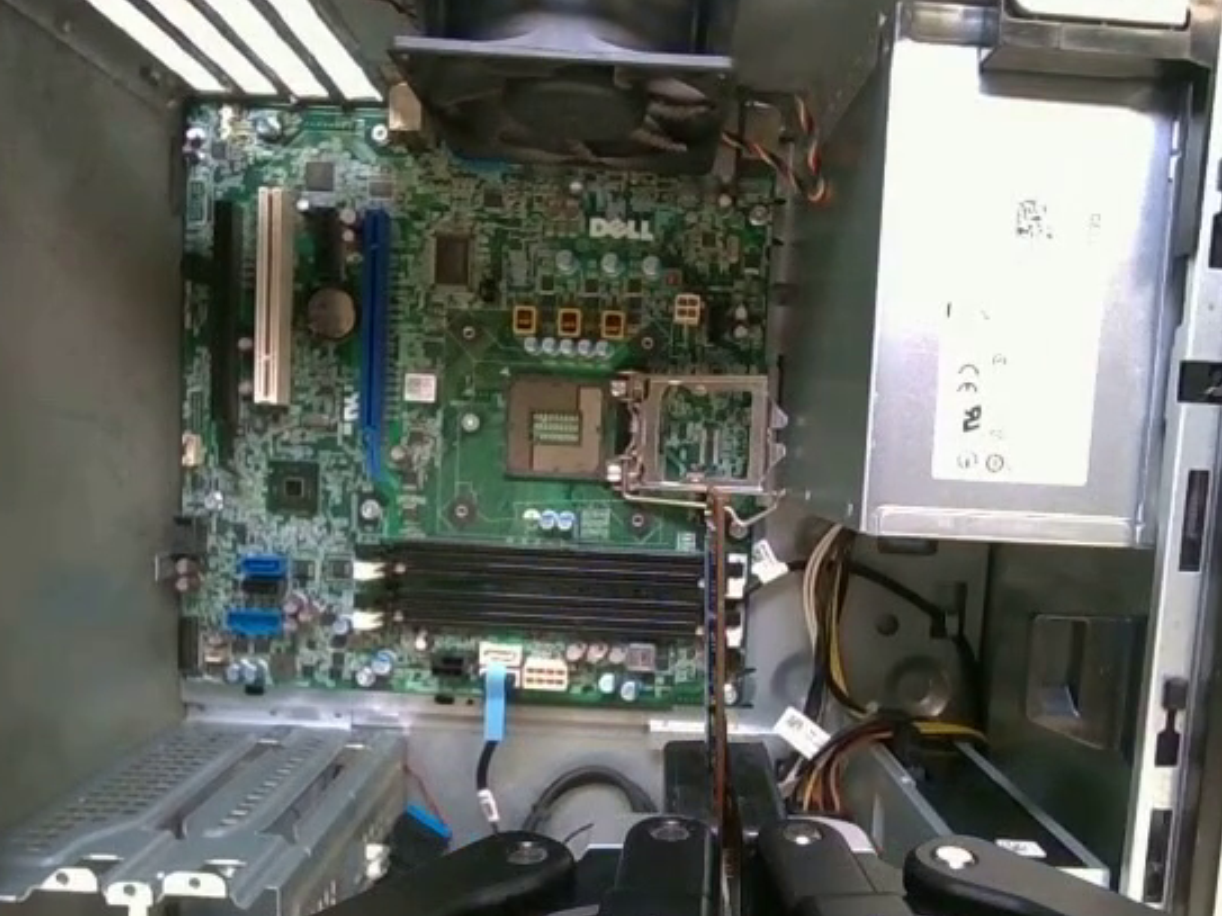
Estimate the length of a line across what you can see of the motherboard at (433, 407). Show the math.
Physical span: about 24.8 cm
Endpoints: (183, 394), (776, 425)
Apparent span = sqrt((776 - 183)^2 + (425 - 394)^2) = 594 px
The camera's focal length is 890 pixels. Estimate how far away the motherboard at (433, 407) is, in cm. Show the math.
Distance from the camera = focal length * physical span / apparent span = 890 * 24.8 / 594 = 37.2 cm
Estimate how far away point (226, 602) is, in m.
0.380
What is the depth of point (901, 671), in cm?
40.1
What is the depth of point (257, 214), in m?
0.366
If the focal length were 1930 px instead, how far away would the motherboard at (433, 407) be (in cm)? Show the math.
Distance from the camera = focal length * physical span / apparent span = 1930 * 24.8 / 594 = 80.6 cm
